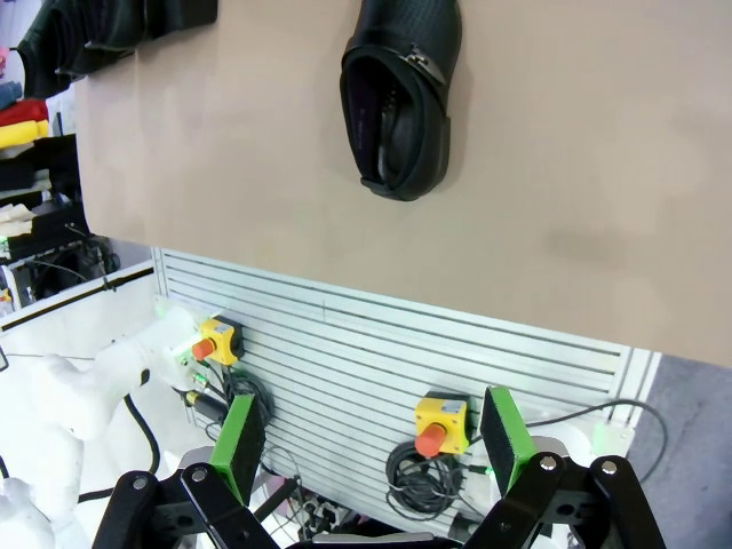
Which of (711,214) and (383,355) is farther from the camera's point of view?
(383,355)

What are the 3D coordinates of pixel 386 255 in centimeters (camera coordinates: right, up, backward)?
(2.2, 3.0, -45.8)

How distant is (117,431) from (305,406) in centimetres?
67.8

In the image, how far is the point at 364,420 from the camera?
2.480ft

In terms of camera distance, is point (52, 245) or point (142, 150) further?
point (52, 245)

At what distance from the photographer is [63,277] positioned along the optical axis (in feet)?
9.056

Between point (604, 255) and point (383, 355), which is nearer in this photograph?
point (604, 255)

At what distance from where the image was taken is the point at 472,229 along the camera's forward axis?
1.308 ft

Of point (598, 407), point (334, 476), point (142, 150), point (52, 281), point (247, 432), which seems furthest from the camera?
point (52, 281)

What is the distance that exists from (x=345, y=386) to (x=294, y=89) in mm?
515

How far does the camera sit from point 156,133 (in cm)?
59.2

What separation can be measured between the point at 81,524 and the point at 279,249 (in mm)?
2171

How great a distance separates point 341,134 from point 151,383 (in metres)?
0.986

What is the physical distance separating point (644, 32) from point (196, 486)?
1.378 feet

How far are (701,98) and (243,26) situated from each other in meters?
0.517

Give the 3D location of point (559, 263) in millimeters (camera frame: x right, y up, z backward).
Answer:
(183, 18, -365)

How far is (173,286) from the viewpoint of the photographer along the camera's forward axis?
3.073ft

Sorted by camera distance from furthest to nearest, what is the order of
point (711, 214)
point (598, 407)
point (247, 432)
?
point (598, 407)
point (711, 214)
point (247, 432)

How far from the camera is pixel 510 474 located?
101mm

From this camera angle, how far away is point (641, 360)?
1.533ft

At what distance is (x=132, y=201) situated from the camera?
685mm

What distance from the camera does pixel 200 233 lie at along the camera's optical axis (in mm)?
604

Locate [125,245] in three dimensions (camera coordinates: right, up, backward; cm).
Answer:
(-163.9, 25.7, -250.2)
